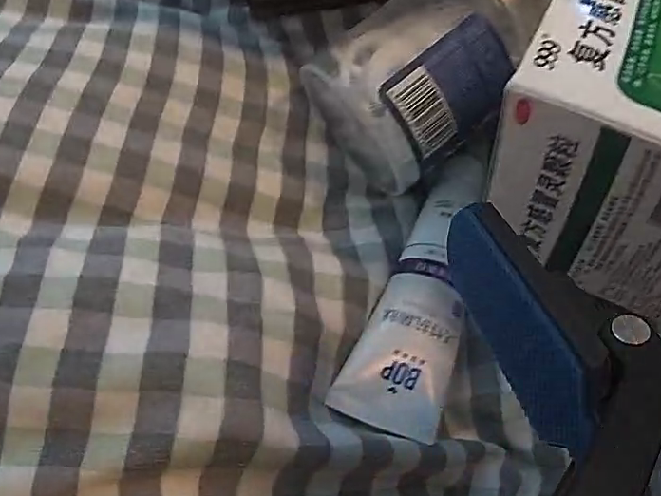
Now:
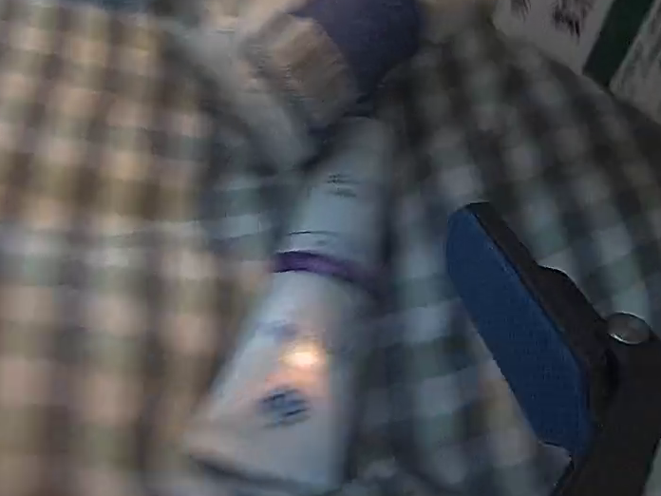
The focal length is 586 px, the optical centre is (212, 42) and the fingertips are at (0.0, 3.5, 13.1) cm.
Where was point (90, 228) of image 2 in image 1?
[244, 232]
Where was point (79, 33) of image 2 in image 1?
[222, 71]
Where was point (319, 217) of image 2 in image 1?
[430, 232]
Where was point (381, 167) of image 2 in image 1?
[474, 195]
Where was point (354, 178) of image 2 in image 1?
[455, 203]
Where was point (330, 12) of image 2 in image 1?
[438, 65]
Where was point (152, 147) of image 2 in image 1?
[291, 170]
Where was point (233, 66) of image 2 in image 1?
[358, 107]
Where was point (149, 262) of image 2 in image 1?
[298, 260]
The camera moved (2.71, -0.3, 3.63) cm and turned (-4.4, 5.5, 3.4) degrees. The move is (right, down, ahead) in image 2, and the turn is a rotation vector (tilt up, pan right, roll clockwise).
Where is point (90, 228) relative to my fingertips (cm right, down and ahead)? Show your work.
In image 1: (244, 232)
Lens distortion: too large to triangulate
Depth by eye ~ 14.8 cm
Right of the camera ~ -3.2 cm
Down from the camera ~ 4.9 cm
From the fingertips = (right, down, depth) - fingertips = (-3.2, 4.9, 14.8) - (0.0, 3.5, 13.1) = (-3.2, 1.4, 1.7) cm
Would closing now pinch that exact spot? no
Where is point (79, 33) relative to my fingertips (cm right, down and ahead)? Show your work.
In image 1: (222, 71)
Lens distortion: small
With the camera's turn undone = (222, 71) rotated by (4.4, -5.5, -3.4) degrees = (166, 27)
Disparity in x = 166 - 79 = 87 px
Pixels from centre = 166 - 212 = -46 px
Depth = (focal length * move right - pixels from centre * move ahead) / disparity = (586 * 2.71 - (-46) * 3.63) / 87 = (1588.06 - (-166.98)) / 87 = 1755.04 / 87 = 20.2 cm
Right of the camera = (x - centre x) * depth / focal length = (79 - 212) * 20.2 / 586 = -4.6 cm
Down from the camera = (y - centre y) * depth / focal length = (33 - 42) * 20.2 / 586 = -0.3 cm
From the fingertips = (right, down, depth) - fingertips = (-4.6, -0.3, 20.2) - (0.0, 3.5, 13.1) = (-4.6, -3.8, 7.1) cm
Would closing now pinch that exact spot? no
